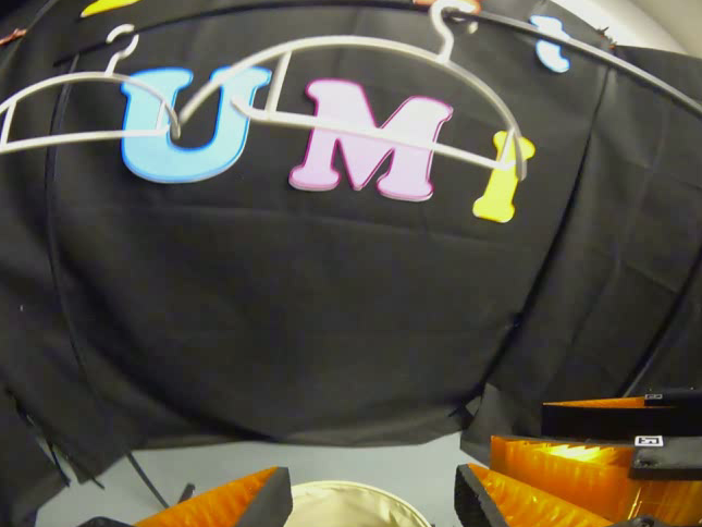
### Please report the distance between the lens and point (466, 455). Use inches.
40.7 inches

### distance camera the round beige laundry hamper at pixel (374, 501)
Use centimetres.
52.2 centimetres

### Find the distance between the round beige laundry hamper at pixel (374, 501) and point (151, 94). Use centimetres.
106.9 centimetres

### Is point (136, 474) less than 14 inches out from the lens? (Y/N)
N

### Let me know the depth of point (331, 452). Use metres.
1.040 metres

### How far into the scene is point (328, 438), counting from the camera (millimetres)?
1060 millimetres

